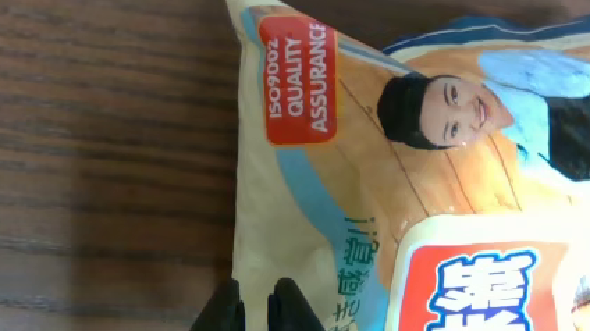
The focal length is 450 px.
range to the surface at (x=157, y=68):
123 mm.
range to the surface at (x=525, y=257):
99 mm.
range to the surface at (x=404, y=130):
95 mm.
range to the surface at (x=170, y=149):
123 mm.
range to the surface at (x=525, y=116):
101 mm.
